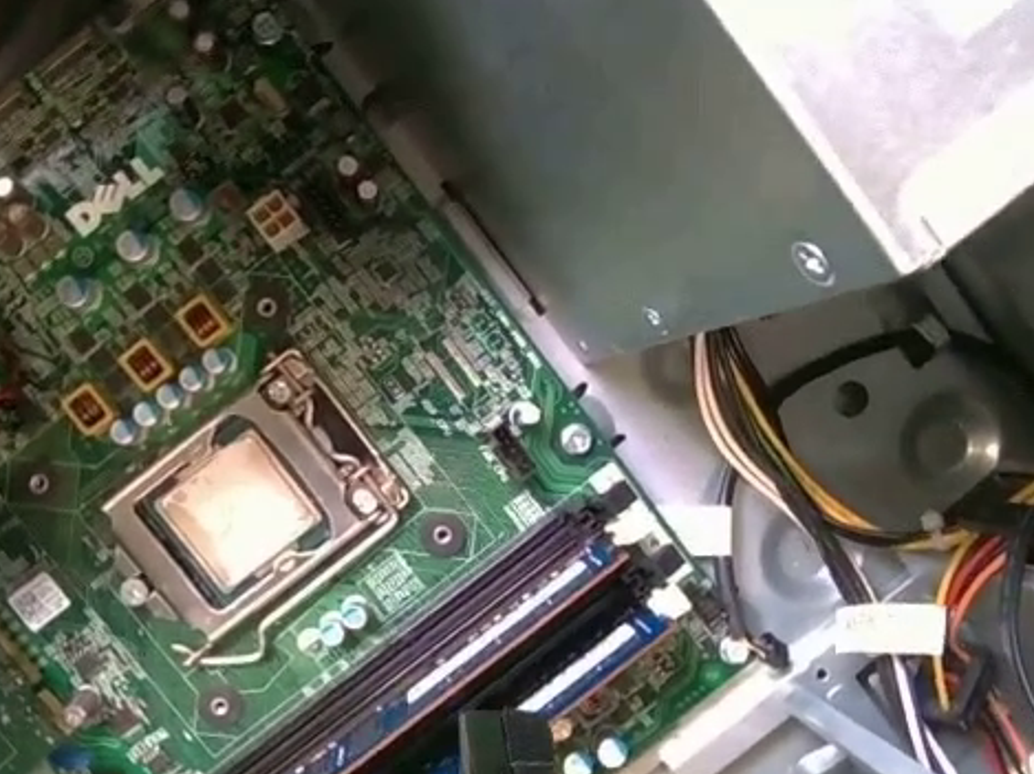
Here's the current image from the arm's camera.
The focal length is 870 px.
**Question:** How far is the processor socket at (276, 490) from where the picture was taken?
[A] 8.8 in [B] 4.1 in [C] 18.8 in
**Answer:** A

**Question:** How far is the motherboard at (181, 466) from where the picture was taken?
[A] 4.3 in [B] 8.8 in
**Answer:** B

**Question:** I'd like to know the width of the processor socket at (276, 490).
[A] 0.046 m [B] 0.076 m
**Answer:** A

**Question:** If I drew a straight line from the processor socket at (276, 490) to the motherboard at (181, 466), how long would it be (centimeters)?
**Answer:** 2.5 cm

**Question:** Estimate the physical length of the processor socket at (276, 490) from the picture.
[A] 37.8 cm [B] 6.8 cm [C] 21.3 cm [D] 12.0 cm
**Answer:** B

